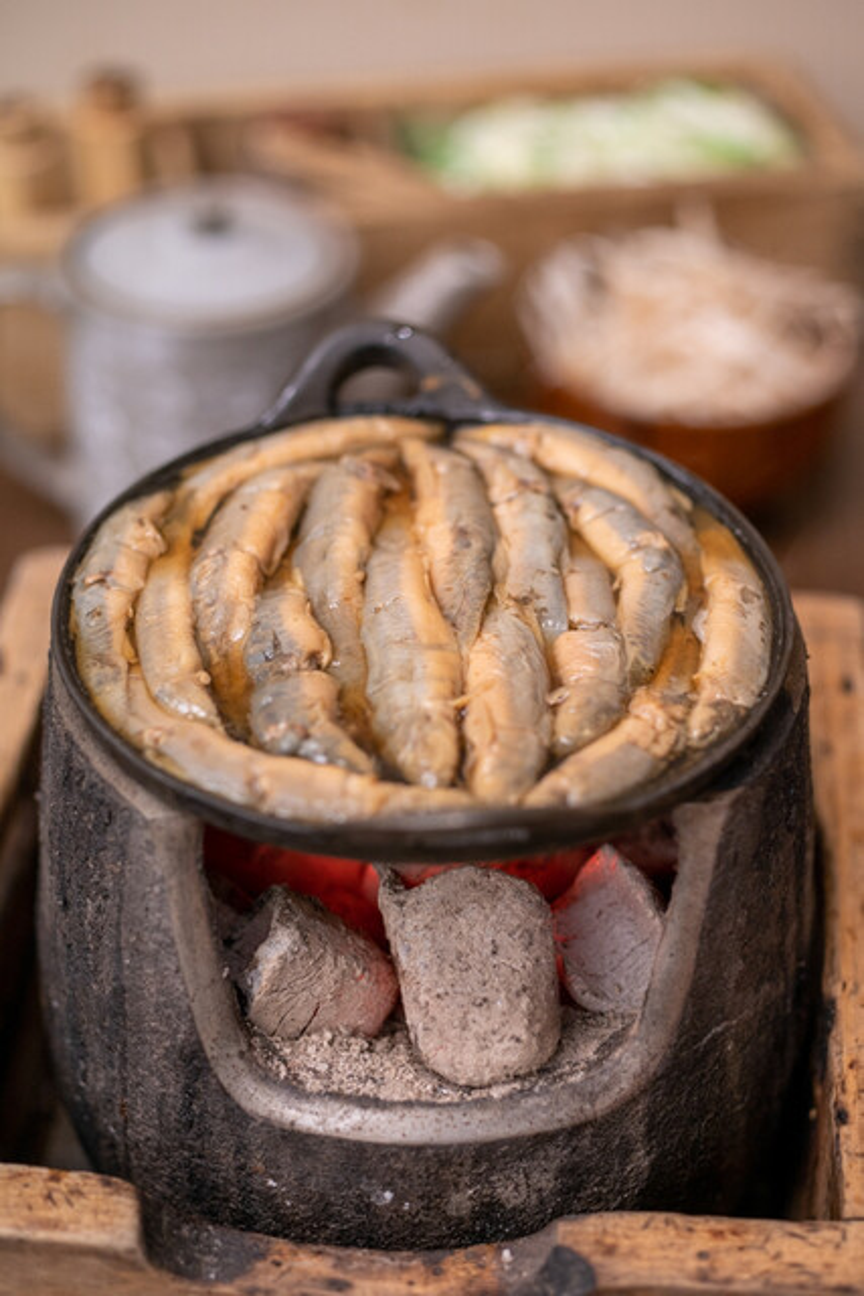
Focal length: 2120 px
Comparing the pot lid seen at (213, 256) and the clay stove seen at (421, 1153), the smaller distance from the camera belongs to the clay stove.
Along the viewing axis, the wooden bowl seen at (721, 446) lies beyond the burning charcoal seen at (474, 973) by 38.7 cm.
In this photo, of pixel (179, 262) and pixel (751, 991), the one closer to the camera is pixel (751, 991).
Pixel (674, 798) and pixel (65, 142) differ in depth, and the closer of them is pixel (674, 798).
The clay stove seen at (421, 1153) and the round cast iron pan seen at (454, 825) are 9.1 cm apart.
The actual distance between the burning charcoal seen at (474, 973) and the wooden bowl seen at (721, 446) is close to 43.4 cm.
